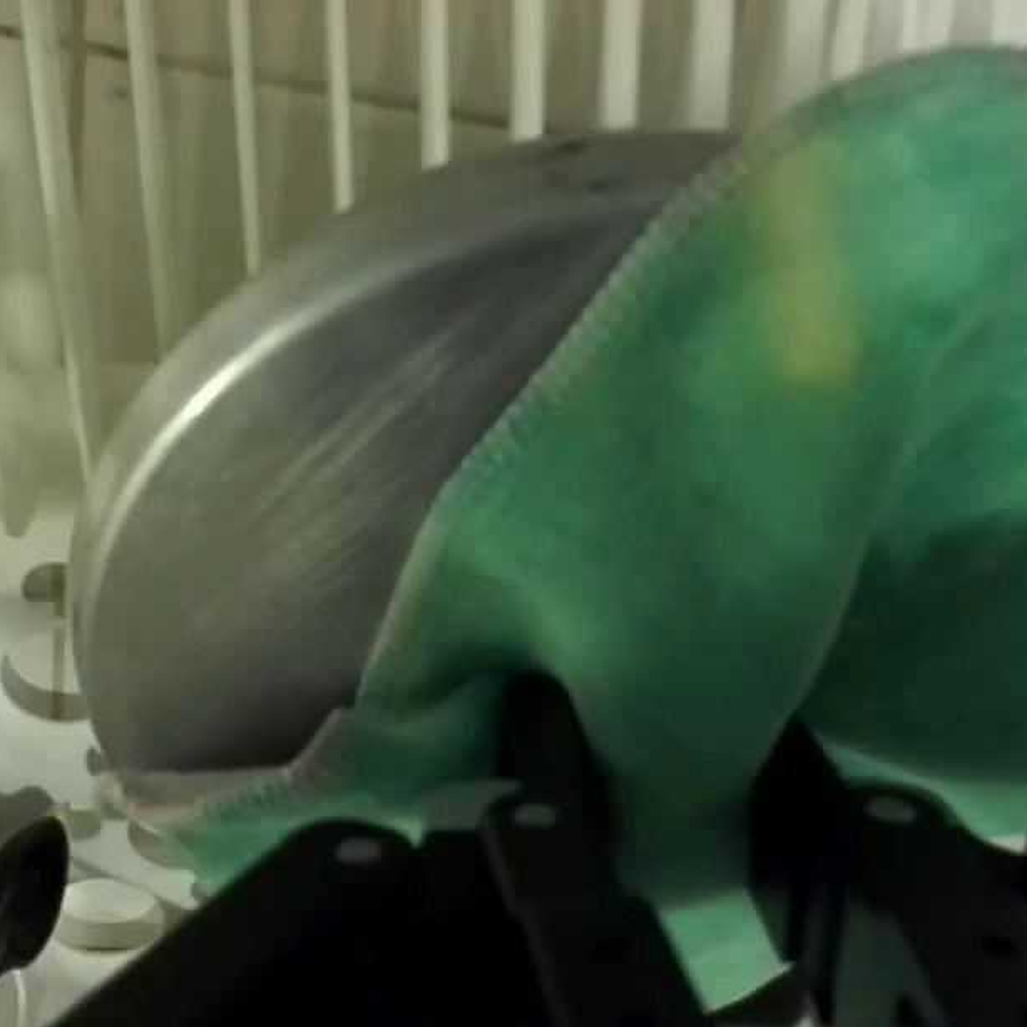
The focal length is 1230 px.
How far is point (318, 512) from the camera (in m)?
0.156
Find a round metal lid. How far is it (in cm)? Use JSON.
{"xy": [290, 519], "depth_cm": 15.7}
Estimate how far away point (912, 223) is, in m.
0.121
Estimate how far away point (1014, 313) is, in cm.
12.8
